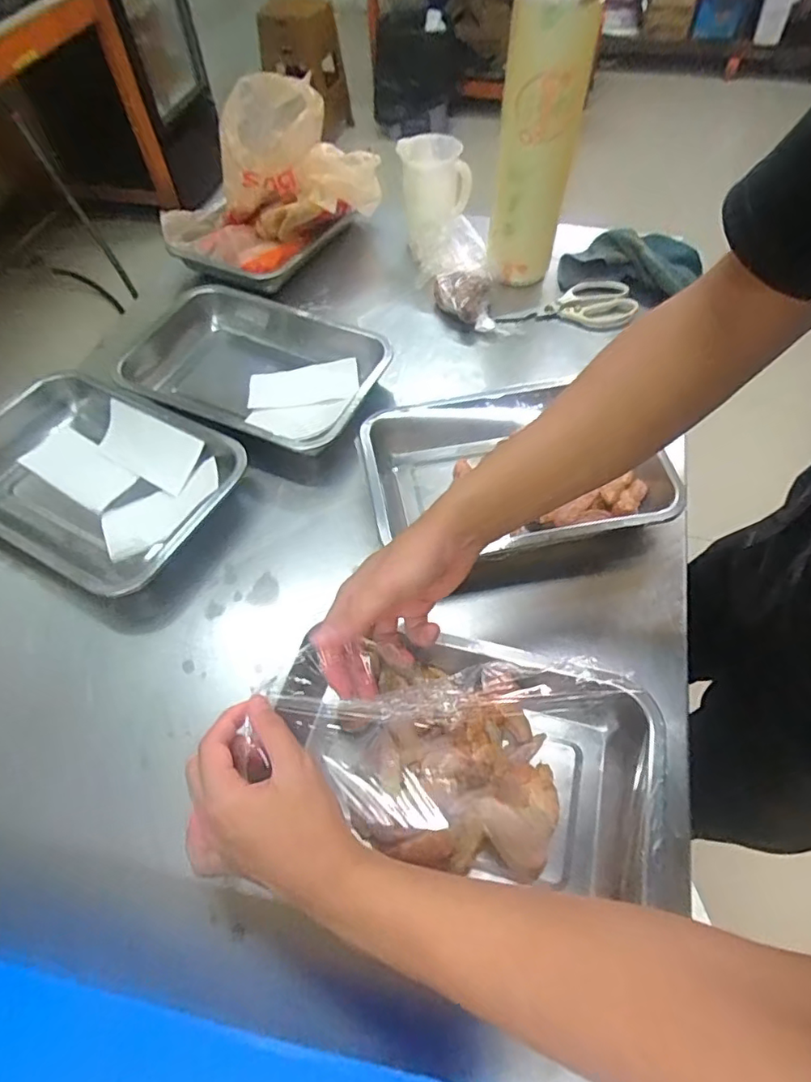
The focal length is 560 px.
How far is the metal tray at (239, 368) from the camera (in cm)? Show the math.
Edges: (148, 331), (361, 402)
Physical size ≈ 28.9 cm
Size in the image = sqrt((361 - 148)^2 + (402 - 331)^2) = 225 px
Distance from the camera = focal length * physical size / size in the image = 560 * 28.9 / 225 = 71.9 cm
